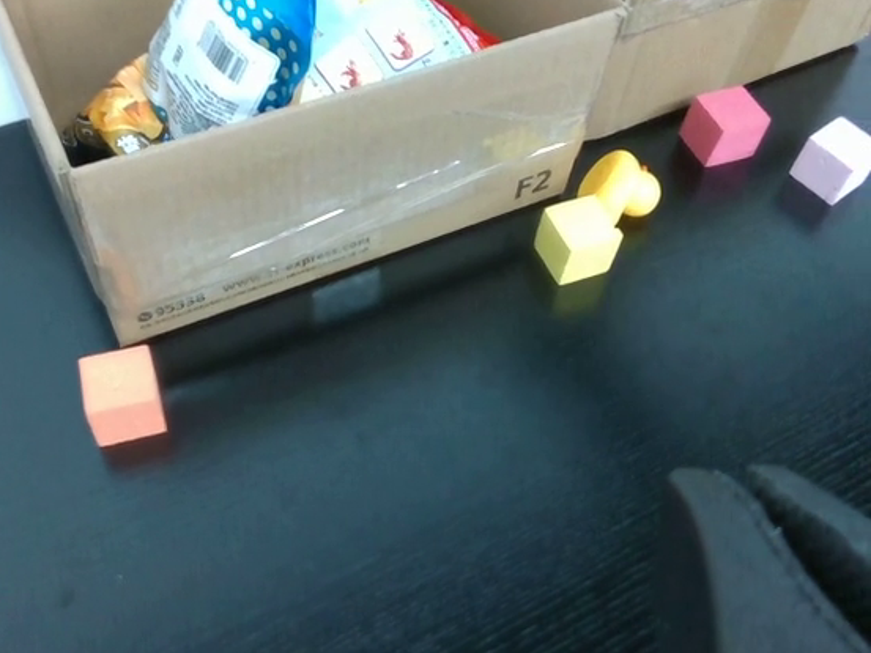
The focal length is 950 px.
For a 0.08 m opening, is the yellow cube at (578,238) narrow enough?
Yes
